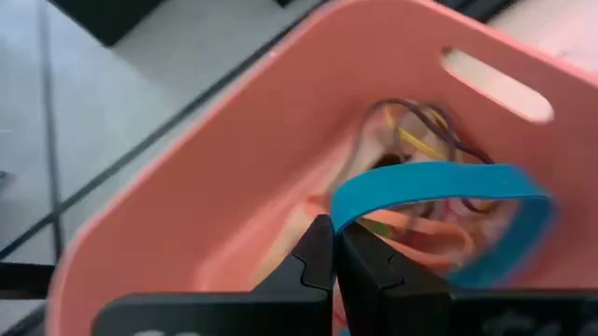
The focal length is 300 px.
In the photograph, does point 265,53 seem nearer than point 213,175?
No

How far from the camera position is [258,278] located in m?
0.169

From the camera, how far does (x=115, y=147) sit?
1626 millimetres

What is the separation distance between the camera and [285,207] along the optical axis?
7.55 inches

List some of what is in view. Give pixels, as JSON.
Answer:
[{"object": "blue rubber band", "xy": [439, 182]}]

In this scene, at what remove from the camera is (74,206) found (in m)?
1.574

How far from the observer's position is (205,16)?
1768mm

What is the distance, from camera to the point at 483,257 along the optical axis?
142 millimetres

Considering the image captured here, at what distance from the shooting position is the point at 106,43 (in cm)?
199.9

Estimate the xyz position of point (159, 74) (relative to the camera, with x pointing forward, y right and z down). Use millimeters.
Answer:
(1722, -814, -555)

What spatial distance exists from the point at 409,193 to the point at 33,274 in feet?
1.186

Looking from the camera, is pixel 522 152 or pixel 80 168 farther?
pixel 80 168

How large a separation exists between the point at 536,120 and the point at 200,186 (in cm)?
15.1

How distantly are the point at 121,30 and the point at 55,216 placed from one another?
124.8 centimetres

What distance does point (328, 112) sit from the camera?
0.568ft

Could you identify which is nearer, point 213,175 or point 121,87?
point 213,175

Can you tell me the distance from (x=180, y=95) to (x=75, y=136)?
0.798 meters

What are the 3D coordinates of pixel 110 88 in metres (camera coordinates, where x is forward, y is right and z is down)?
(1.868, -1.189, -0.517)
